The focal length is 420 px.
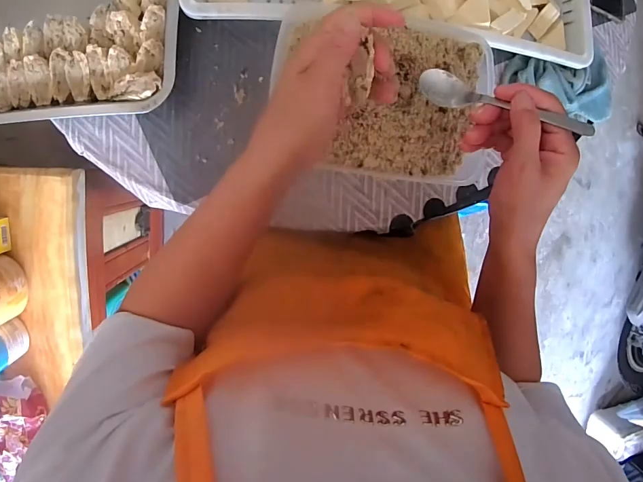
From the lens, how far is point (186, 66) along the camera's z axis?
39.8 cm

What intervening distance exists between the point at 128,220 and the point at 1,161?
666mm

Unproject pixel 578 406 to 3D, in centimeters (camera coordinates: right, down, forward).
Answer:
(102.6, 67.9, 133.7)

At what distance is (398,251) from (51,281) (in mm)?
526

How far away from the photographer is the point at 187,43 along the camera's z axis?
1.290 ft

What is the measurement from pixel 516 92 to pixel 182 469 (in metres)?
0.312

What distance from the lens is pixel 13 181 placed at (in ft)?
1.752

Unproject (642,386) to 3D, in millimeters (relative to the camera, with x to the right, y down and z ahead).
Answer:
(1041, 493, 989)

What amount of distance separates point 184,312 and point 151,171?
182 millimetres

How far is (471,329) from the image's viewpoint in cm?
29.2

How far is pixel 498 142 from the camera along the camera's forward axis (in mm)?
314

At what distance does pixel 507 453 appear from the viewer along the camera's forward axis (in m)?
0.204

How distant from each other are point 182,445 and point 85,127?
1.210 ft

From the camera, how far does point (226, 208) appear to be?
0.285 metres

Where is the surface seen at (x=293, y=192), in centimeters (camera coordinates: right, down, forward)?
(-2.9, -5.1, 43.7)

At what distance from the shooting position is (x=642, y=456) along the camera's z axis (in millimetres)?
1064

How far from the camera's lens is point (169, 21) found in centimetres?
34.6
